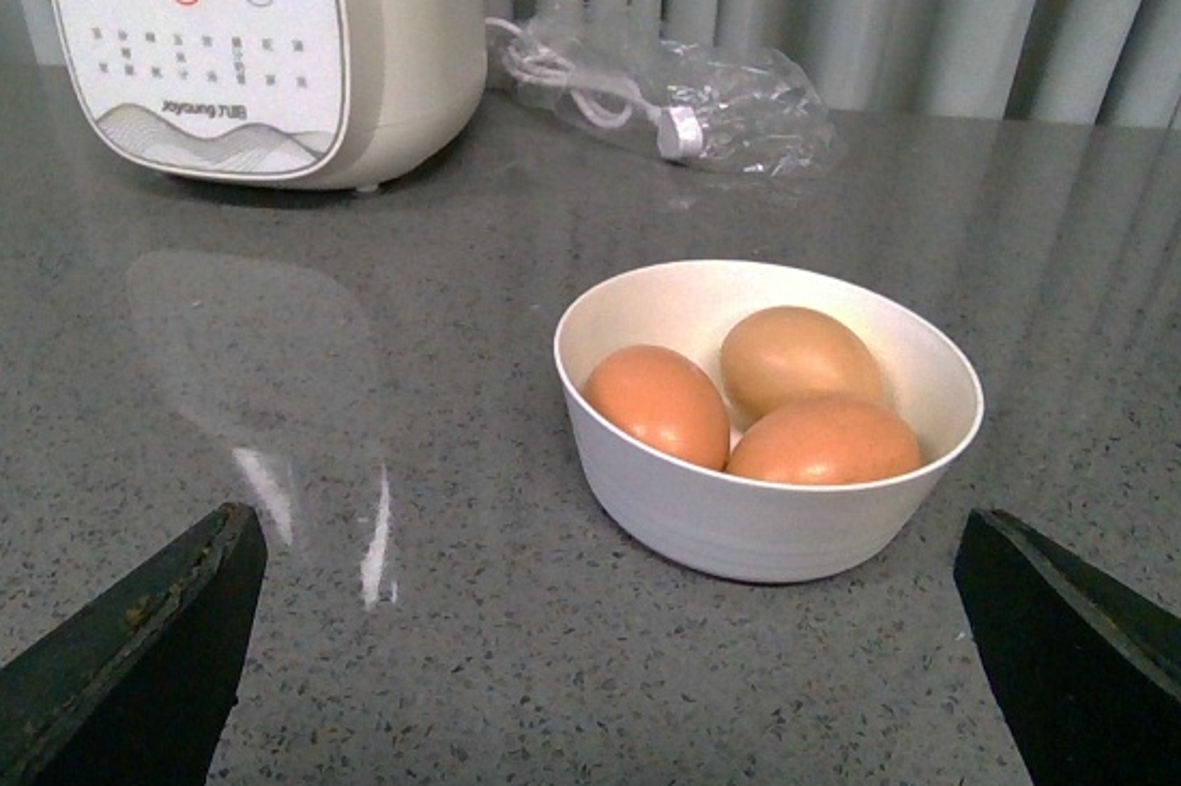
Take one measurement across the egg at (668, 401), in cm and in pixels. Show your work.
Physical span ≈ 4.2 cm
Opposite edges: (597, 365), (729, 432)
Apparent span = √((729 − 597)² + (432 − 365)²) = 148 px
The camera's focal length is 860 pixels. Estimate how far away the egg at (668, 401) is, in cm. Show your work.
Depth = focal length × physical span ÷ apparent span = 860 × 4.2 ÷ 148 = 24.4 cm
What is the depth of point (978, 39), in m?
0.608
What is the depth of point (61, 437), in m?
0.281
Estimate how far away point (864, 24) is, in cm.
61.2
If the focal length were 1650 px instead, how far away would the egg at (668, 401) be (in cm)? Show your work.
Depth = focal length × physical span ÷ apparent span = 1650 × 4.2 ÷ 148 = 46.8 cm
